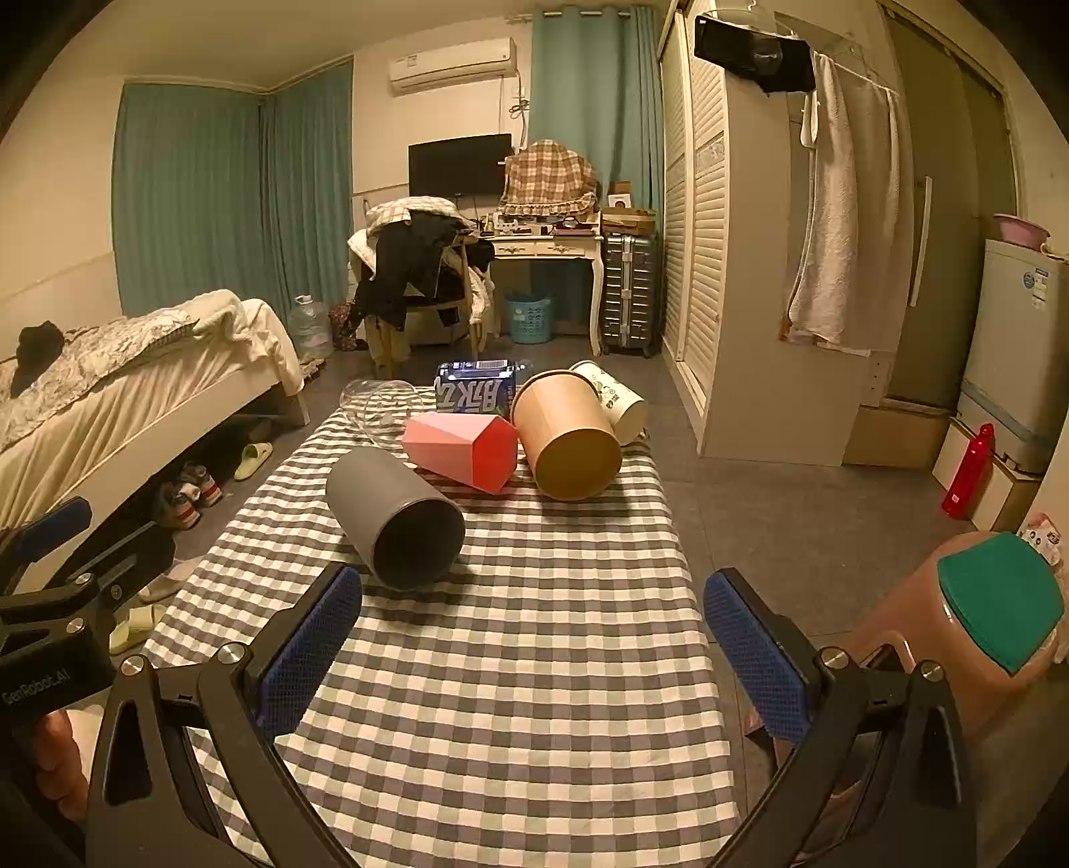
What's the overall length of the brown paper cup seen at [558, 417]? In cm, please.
11.6 cm.

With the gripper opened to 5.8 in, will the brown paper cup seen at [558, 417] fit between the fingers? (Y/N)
Y.

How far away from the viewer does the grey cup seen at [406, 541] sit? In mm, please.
291 mm.

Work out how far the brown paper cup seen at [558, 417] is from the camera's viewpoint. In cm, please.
32.0 cm.

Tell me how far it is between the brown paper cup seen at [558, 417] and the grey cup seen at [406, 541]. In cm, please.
15.0 cm.

